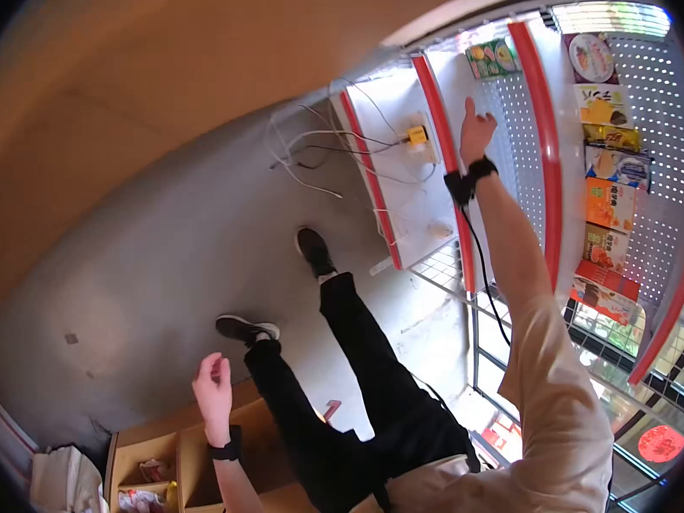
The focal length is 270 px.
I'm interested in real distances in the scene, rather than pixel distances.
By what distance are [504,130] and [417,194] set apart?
399 millimetres

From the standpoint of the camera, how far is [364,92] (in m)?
0.724

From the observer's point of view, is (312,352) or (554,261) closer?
(554,261)

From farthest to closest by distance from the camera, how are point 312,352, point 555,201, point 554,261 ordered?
1. point 312,352
2. point 554,261
3. point 555,201

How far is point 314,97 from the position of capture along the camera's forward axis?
0.812 meters

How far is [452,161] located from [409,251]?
1.567ft

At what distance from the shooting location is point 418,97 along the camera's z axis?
0.765 m

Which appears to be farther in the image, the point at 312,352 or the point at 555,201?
the point at 312,352

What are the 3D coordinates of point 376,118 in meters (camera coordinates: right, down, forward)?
(0.109, -0.435, 0.752)

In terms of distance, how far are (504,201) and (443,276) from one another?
2.061ft

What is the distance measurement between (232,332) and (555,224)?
1054 millimetres

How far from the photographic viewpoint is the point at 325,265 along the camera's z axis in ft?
3.213

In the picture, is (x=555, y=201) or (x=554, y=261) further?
(x=554, y=261)

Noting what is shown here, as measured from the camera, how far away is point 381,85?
28.82 inches

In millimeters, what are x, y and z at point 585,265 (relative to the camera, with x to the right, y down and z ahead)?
(684, 33, 501)

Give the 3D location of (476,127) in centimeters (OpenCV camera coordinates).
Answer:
(25.4, -24.0, 40.5)

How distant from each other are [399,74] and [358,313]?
0.810 m

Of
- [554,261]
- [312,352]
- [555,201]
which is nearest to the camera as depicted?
[555,201]

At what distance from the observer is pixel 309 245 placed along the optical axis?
96.4 centimetres

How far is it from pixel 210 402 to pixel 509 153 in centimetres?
97.5

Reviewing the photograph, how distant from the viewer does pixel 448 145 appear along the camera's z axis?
54.6 cm

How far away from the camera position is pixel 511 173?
67.8 cm

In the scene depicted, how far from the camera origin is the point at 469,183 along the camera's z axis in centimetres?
39.5
